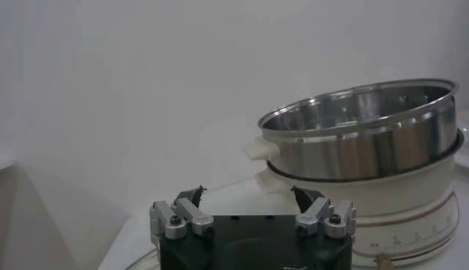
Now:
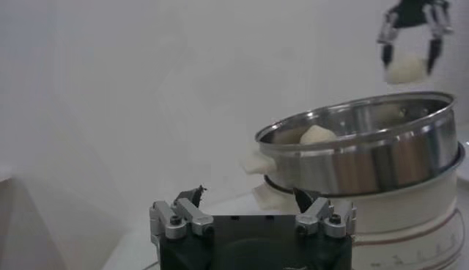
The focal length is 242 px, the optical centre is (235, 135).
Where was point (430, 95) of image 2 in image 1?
[432, 82]
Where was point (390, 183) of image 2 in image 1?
[390, 168]
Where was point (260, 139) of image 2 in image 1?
[263, 125]
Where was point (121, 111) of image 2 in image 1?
[122, 99]
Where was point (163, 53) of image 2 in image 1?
[163, 40]
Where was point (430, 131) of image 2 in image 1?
[431, 118]
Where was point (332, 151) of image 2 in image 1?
[334, 137]
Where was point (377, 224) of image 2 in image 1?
[377, 208]
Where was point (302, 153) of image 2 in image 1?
[304, 139]
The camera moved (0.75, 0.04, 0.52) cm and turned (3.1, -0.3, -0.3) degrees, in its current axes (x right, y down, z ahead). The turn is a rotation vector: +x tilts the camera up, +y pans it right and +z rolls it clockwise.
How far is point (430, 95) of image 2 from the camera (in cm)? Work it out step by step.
Same point in image 1: (432, 82)
Lens distortion: small
With the camera's turn undone = (432, 82) rotated by (-3.1, 0.3, 0.3) degrees = (432, 96)
Parallax in x = 432 - 430 = 2 px, too small to triangulate
Depth by eye ≈ 36.2 cm
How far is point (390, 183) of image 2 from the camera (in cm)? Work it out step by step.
Same point in image 1: (390, 168)
Lens distortion: small
With the camera's turn undone = (390, 168) rotated by (-3.1, 0.3, 0.3) degrees = (393, 182)
Parallax in x = 393 - 390 = 3 px, too small to triangulate
Depth by eye ≈ 26.6 cm
